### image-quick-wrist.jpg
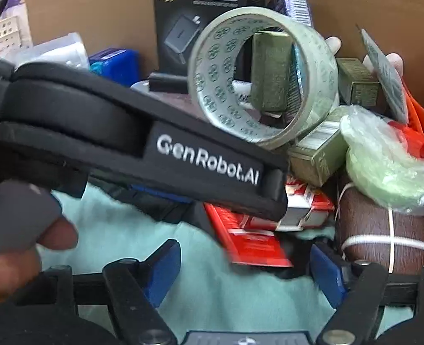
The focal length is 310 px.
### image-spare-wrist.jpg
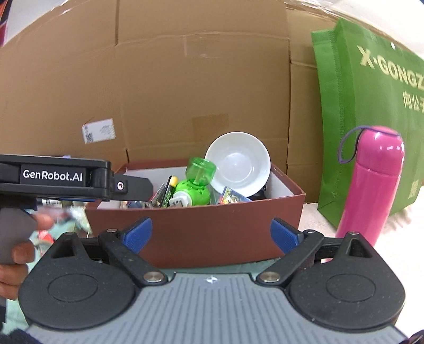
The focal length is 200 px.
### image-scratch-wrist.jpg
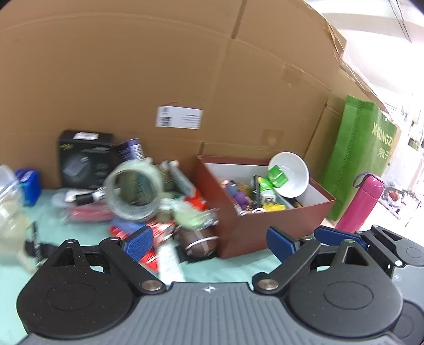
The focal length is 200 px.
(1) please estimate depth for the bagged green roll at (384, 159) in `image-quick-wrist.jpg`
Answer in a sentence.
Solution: The depth is 0.137 metres.
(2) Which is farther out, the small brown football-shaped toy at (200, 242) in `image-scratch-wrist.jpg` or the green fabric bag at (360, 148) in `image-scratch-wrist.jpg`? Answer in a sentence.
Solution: The green fabric bag is further away.
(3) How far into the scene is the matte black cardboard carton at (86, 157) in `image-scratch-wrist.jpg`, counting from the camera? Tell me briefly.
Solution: Roughly 0.274 metres from the viewpoint.
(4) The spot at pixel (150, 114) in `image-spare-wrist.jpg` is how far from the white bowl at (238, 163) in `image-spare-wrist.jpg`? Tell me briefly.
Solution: Around 0.173 metres.
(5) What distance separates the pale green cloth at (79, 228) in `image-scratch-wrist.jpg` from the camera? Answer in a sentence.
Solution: Its depth is about 0.268 metres.
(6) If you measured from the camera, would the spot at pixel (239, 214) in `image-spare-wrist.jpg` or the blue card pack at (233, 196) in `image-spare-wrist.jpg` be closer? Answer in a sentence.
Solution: The spot at pixel (239, 214) in `image-spare-wrist.jpg` is in front.
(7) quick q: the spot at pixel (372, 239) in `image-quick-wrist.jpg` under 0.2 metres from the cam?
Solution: Yes.
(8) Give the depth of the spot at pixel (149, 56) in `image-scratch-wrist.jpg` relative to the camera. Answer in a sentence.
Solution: The depth is 0.259 metres.
